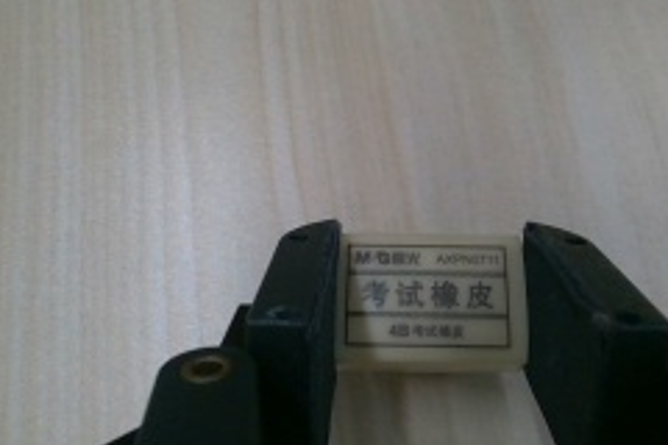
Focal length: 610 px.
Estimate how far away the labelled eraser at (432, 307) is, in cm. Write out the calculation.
Actual size ≈ 1.9 cm
Opposite edges: (432, 237), (432, 371)
Size in the image = 371 − 237 = 134 px
Distance from the camera = focal length × actual size ÷ size in the image = 610 × 1.9 ÷ 134 = 8.6 cm
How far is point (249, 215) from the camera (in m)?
0.126
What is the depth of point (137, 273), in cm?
12.1
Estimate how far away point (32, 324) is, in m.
0.117
